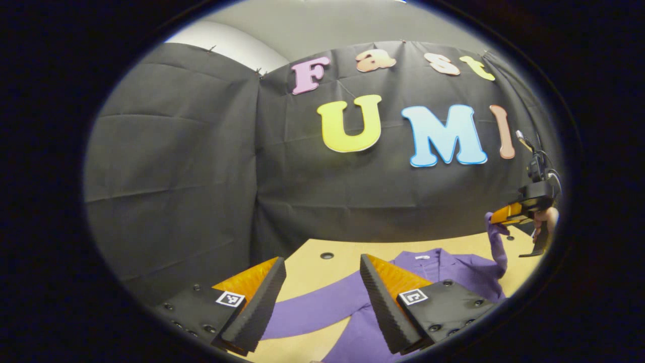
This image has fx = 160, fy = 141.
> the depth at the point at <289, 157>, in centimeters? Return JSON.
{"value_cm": 91.5}
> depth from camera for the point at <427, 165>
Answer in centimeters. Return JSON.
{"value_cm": 58.6}
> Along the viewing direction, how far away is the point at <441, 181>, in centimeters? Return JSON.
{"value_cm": 55.6}
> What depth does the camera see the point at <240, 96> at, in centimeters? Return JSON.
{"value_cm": 92.6}
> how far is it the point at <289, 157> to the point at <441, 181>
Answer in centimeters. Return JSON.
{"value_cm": 80.4}
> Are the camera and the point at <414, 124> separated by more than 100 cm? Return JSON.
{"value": false}
